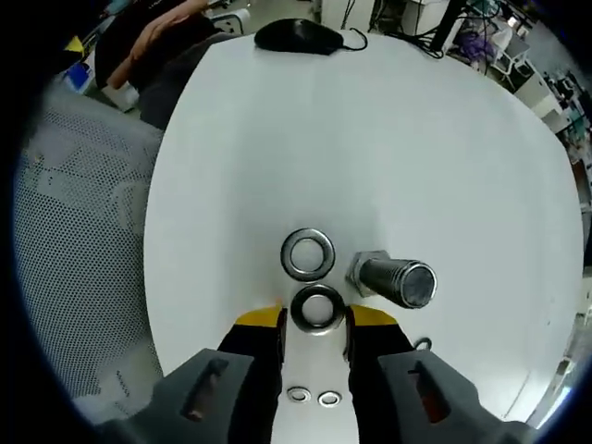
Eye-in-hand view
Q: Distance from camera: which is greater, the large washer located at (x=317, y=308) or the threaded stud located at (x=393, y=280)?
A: It would be the large washer.
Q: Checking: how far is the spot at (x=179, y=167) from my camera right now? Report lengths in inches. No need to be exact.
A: It's about 6 inches away.
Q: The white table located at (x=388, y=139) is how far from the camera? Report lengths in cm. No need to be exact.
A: Approximately 14 centimetres.
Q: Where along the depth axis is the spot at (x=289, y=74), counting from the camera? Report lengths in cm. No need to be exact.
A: 16 centimetres or so.
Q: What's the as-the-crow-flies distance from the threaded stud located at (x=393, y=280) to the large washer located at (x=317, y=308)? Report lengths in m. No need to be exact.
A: 0.07 metres
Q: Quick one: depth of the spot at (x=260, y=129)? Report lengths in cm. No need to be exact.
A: 15 centimetres.
